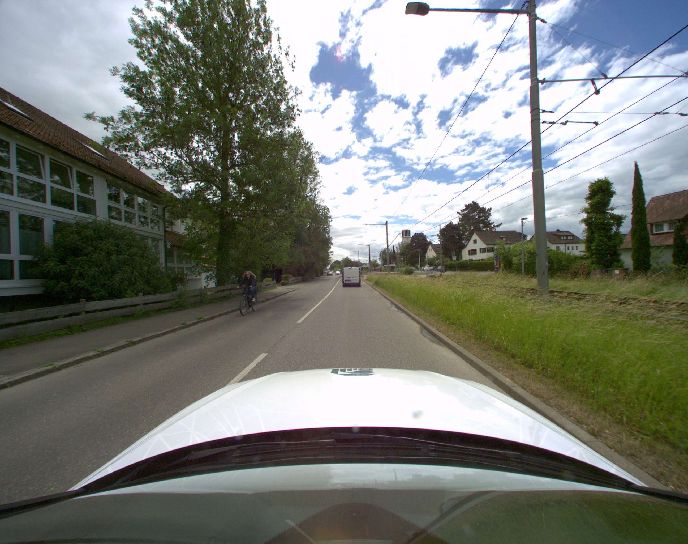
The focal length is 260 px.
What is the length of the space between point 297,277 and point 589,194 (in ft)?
112

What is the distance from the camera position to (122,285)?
9441mm

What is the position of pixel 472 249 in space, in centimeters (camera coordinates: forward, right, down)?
(6821, 3269, -542)

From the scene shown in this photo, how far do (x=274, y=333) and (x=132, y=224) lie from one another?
15234 mm

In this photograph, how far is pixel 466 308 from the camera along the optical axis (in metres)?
6.77

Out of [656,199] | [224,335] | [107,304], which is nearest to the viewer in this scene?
[224,335]

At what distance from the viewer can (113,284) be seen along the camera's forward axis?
31.0 ft

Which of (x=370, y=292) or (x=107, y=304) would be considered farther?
(x=370, y=292)

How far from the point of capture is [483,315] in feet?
19.0

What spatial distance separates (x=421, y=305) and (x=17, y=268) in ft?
45.2

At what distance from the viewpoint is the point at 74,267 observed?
8.95 metres

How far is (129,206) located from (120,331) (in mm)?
12104

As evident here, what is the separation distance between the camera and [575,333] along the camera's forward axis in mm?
3886

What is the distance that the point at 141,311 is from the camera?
9253mm

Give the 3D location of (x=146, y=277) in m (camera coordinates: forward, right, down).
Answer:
(10.56, -8.30, 0.28)

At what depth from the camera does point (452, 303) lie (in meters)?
7.09

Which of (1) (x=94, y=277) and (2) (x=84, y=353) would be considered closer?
(2) (x=84, y=353)

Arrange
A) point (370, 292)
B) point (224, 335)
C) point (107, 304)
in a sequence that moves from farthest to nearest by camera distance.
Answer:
point (370, 292)
point (107, 304)
point (224, 335)

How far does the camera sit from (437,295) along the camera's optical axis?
27.6 feet

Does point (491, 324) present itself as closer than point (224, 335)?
Yes

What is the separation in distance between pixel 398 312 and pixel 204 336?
6252 millimetres

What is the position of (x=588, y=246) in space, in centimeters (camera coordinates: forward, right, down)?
(2368, 2203, -214)

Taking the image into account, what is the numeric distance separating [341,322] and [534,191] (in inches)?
271
